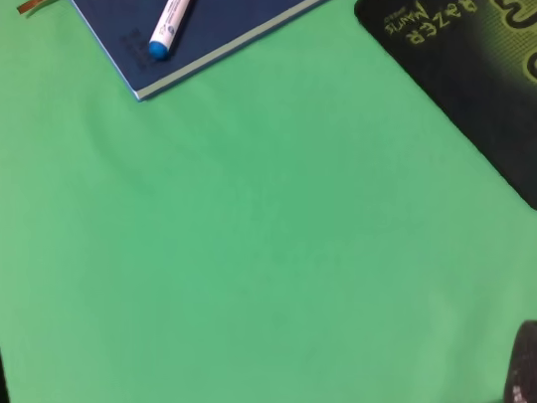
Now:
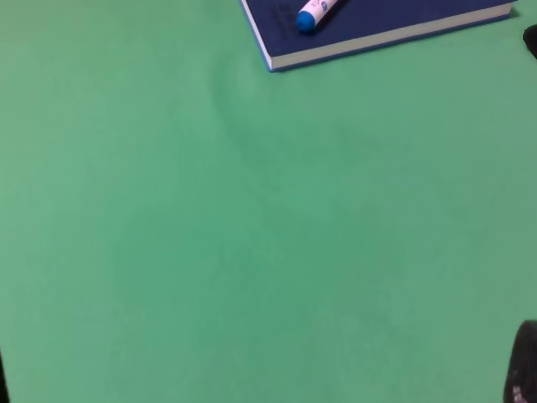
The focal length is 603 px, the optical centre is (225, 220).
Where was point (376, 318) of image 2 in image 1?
[280, 322]
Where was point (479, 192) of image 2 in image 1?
[341, 183]
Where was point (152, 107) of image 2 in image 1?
[39, 170]
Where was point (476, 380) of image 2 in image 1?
[365, 352]
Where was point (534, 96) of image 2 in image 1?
[372, 73]
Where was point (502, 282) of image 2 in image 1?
[371, 262]
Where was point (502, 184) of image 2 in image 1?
[358, 170]
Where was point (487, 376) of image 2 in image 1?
[372, 346]
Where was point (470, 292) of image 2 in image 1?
[348, 277]
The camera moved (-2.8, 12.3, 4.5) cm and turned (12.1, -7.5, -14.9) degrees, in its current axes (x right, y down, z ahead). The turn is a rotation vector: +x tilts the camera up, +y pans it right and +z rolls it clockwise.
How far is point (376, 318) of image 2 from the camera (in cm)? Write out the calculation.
Match in image 1: (280, 322)
Lens distortion: small
Corrected for the turn = (280, 322) rotated by (-12.1, 7.5, 14.9) degrees = (318, 485)
Disparity in y = 485 - 318 = 167 px
Pixels from centre = 485 - 220 = 265 px
Depth = (focal length * move down - pixels from centre * move ahead) / disparity = (603 * 12.3 - 265 * 4.5) / 167 = (7416.9 - 1192.5) / 167 = 6224.4 / 167 = 37.3 cm
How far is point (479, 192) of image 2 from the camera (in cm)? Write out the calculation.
Match in image 1: (341, 183)
Lens distortion: small
Corrected for the turn = (341, 183) rotated by (-12.1, 7.5, 14.9) degrees = (416, 354)
Disparity in y = 354 - 192 = 162 px
Pixels from centre = 354 - 220 = 134 px
Depth = (focal length * move down - pixels from centre * move ahead) / disparity = (603 * 12.3 - 134 * 4.5) / 162 = (7416.9 - 603) / 162 = 6813.9 / 162 = 42.1 cm
